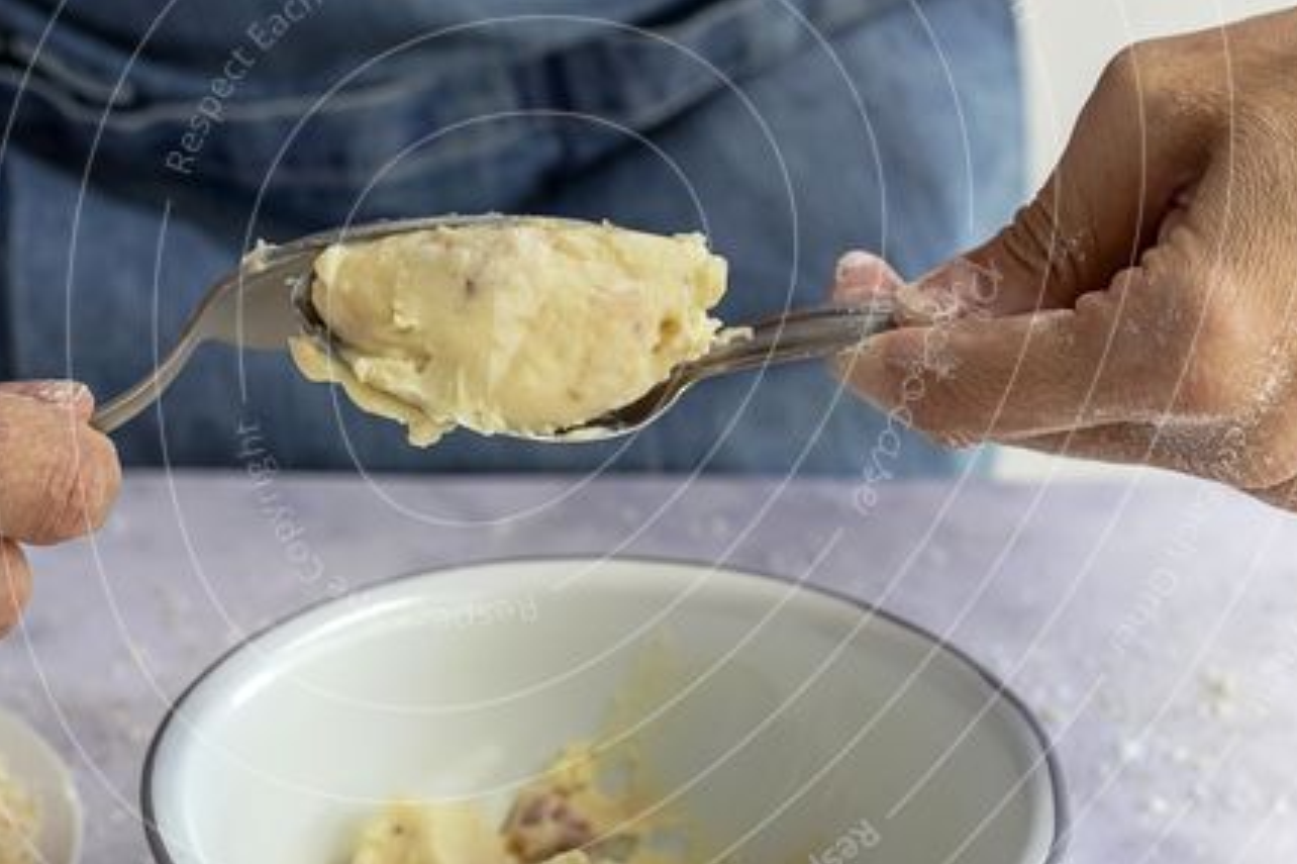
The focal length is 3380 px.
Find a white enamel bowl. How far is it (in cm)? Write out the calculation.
Pixel: (716, 723)
Endpoints: (143, 795), (1062, 841)
Apparent size = sqrt((1062 - 143)^2 + (841 - 795)^2) = 920 px
Actual size ≈ 16.0 cm
Depth = focal length * actual size / apparent size = 3380 * 16.0 / 920 = 58.8 cm
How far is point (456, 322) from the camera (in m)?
0.553
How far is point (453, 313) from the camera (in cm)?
55.3
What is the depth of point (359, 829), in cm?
60.4
